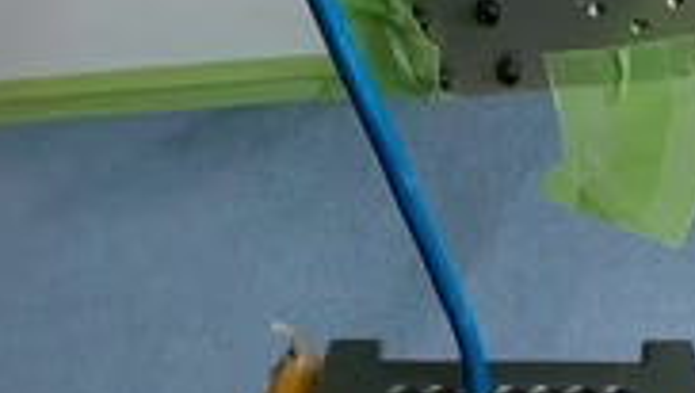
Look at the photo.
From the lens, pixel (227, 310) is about 0.672 m away.
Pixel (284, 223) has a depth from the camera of 0.647 m.
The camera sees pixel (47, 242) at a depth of 0.675 m.
